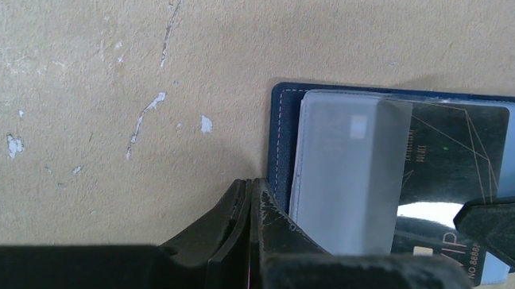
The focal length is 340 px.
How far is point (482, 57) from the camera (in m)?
0.174
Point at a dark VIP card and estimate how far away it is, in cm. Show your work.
Position in the image: (457, 131)
Edges: (403, 183), (494, 196)
Size in pixels = √((494 - 403)² + (196 - 183)²) = 92 px
Physical size ≈ 4.3 cm
Depth = focal length · physical size / size in pixels = 340 · 4.3 / 92 = 15.9 cm
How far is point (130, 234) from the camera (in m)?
0.143
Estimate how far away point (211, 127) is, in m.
0.144
